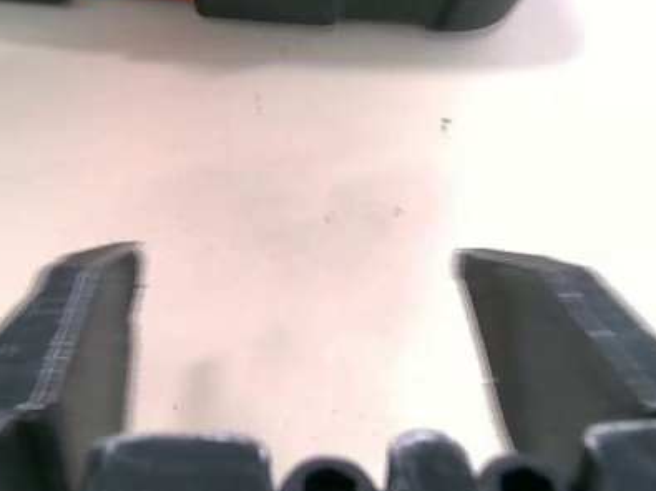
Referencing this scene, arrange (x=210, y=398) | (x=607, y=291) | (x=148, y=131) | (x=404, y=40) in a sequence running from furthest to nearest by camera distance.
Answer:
1. (x=404, y=40)
2. (x=148, y=131)
3. (x=210, y=398)
4. (x=607, y=291)

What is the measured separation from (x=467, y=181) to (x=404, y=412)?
67 mm

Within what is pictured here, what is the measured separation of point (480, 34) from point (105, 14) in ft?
0.373

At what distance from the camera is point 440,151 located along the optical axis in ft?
0.594

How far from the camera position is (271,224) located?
157 mm

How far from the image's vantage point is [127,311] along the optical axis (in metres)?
0.107

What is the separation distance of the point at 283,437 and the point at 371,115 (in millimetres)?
92

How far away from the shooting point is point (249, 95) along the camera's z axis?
174mm

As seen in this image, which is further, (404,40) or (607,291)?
(404,40)

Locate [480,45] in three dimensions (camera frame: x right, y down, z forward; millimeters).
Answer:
(46, -62, 207)

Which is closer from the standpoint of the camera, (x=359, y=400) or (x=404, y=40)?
(x=359, y=400)

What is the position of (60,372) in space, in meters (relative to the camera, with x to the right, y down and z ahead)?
(-0.027, 0.013, 0.063)

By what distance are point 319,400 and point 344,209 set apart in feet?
0.162

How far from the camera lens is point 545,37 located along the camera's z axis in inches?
8.51

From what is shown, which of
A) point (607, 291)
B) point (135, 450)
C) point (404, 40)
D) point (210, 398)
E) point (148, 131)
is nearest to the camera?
point (135, 450)

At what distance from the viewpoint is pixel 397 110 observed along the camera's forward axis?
0.185 m

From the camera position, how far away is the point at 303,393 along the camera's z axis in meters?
0.137

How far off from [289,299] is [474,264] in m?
0.051

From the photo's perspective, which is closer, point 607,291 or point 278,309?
point 607,291

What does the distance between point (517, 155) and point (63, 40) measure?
5.02 inches

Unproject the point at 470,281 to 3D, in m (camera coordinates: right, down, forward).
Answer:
(0.024, 0.006, 0.113)

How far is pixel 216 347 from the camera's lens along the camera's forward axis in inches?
5.41

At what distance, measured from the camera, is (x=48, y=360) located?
0.210 ft
